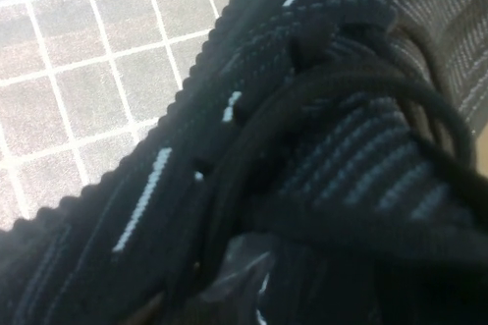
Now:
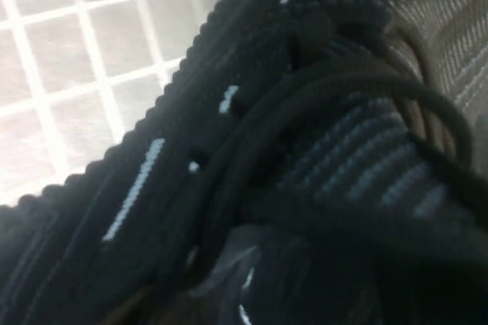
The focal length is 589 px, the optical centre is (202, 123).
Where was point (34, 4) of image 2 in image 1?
[183, 26]
